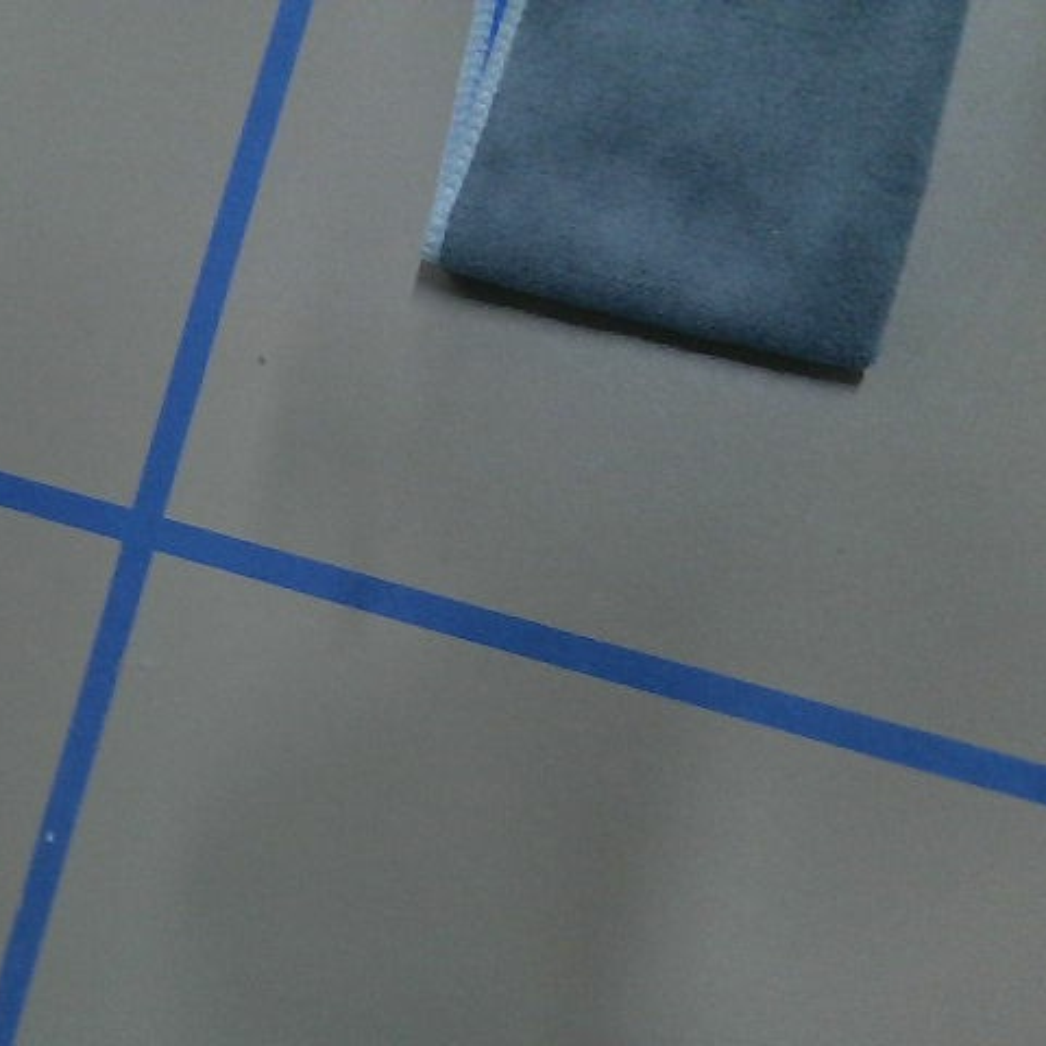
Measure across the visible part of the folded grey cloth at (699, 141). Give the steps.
Physical size ≈ 12.8 cm
Opposite edges: (458, 85), (923, 194)
Size in the image = √((923 - 458)² + (194 - 85)²) = 478 px
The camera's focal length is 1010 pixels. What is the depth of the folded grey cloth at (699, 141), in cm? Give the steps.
Distance from the camera = focal length × physical size / size in the image = 1010 × 12.8 / 478 = 27.0 cm
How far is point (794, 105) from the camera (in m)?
0.268
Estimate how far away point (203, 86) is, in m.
0.300
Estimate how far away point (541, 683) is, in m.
0.275
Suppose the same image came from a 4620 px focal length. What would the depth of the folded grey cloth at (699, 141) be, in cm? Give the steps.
Distance from the camera = focal length × physical size / size in the image = 4620 × 12.8 / 478 = 123.7 cm
